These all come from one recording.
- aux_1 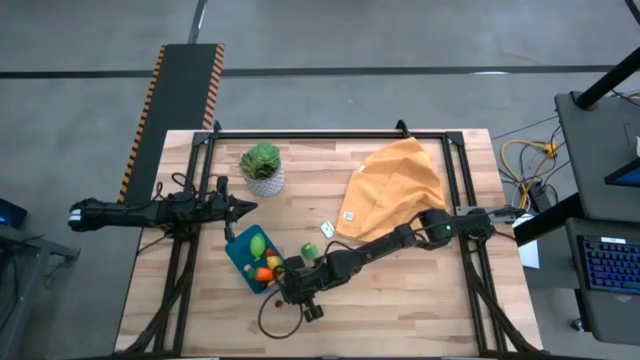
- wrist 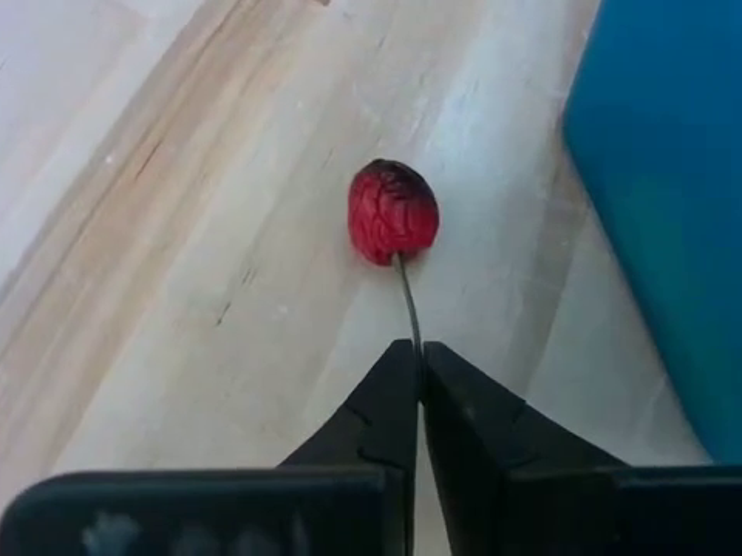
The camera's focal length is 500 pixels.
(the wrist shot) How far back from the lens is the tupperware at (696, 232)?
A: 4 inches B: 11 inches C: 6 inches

A

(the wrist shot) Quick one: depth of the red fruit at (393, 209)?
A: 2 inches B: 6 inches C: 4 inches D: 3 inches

C

